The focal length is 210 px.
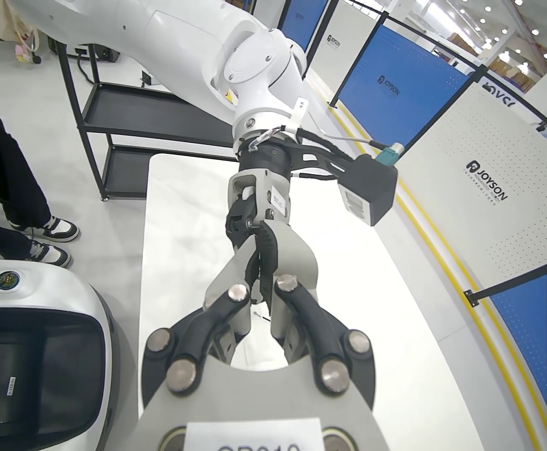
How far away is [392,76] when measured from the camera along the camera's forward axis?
5.566ft

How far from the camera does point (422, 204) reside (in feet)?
5.32

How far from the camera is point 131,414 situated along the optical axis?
1.896 ft

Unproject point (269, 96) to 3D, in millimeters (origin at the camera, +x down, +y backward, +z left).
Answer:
(-127, -207, 0)

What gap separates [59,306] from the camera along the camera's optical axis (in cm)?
43.0

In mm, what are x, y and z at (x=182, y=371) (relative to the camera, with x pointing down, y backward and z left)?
(41, -55, 24)

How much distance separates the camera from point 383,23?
5.656 ft

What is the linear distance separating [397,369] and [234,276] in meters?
0.46

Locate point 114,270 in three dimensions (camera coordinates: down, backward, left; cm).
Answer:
(19.3, -77.6, 59.4)

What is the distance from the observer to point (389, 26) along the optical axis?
1.72 meters

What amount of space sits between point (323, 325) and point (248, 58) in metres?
0.25

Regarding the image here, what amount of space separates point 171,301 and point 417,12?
12.739 feet

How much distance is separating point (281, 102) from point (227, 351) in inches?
8.51

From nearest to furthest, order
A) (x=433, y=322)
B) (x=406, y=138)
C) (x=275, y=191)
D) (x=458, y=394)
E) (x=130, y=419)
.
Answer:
(x=275, y=191)
(x=458, y=394)
(x=130, y=419)
(x=433, y=322)
(x=406, y=138)

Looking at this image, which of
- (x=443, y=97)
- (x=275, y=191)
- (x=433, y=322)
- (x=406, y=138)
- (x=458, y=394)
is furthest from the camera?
(x=406, y=138)

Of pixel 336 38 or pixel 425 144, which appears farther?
pixel 336 38

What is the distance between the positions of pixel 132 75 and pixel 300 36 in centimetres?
202.5

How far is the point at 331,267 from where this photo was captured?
46.3 centimetres

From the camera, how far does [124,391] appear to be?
1.974 feet

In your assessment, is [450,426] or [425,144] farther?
[425,144]

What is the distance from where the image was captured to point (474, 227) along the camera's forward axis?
134.9 cm

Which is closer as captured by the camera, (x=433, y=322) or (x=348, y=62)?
(x=433, y=322)

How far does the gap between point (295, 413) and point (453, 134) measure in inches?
77.34
